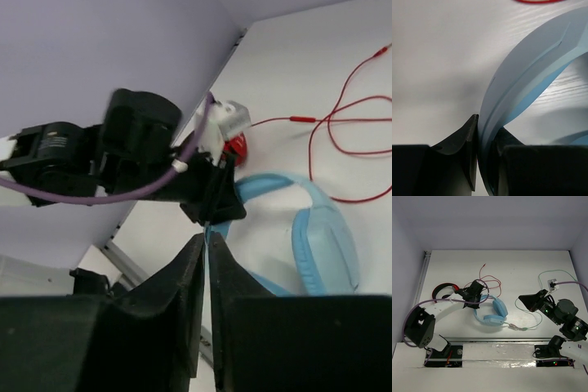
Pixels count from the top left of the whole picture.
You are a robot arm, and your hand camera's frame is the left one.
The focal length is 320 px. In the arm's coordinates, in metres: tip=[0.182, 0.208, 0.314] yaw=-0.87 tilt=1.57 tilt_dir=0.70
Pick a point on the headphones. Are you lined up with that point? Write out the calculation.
Headphones: at (323, 244)
Going straight down, the gripper lands at: (384, 364)
Gap right in the image ≈ -0.006 m
Gap up in the image ≈ 0.100 m
Image right, in the arm's axes = (cos(yaw), sin(yaw)) = (cos(-0.87), sin(-0.87)) = (0.645, -0.764)
Image up, in the arm's axes = (-sin(yaw), cos(yaw)) = (0.764, 0.645)
Move = gap right × image right + gap up × image up = -0.006 × (0.645, -0.764) + 0.100 × (0.764, 0.645) = (0.073, 0.069) m
New position = tip + move = (0.182, 0.208) + (0.073, 0.069) = (0.255, 0.277) m
Distance to move = √(0.073² + 0.069²) = 0.100 m
Lined up (within 0.02 m)? 0.100 ≥ 0.02, so no
